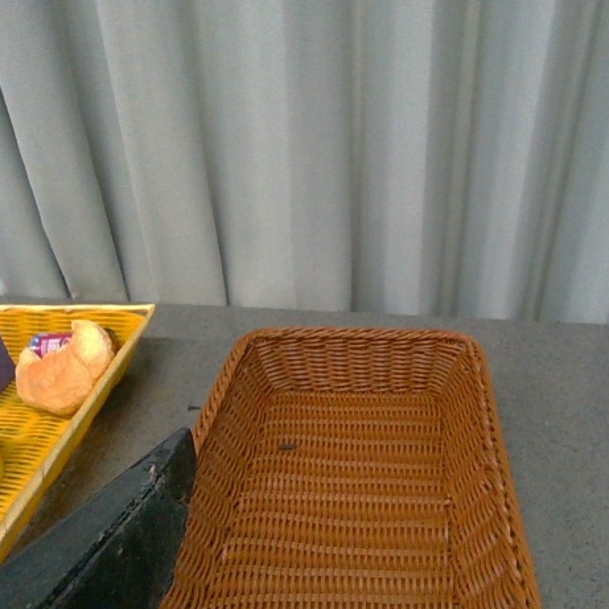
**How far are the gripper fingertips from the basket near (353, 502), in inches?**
Roughly 13.4 inches.

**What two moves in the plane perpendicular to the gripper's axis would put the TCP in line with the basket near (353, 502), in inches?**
Left 0.5 inches, then down 10.4 inches.

